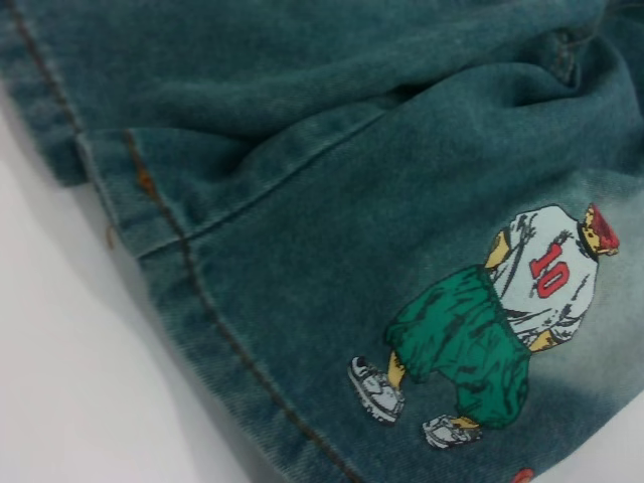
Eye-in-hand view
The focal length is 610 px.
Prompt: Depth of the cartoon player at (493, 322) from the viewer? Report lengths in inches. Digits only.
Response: 9.7

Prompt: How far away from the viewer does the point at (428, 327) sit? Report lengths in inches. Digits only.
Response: 9.1

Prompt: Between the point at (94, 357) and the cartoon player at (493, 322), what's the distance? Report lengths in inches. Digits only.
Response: 5.9

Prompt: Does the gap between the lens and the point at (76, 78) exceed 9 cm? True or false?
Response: True.

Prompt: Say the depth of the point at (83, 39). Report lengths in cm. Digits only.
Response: 21.6

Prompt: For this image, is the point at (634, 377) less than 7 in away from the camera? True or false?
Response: False.

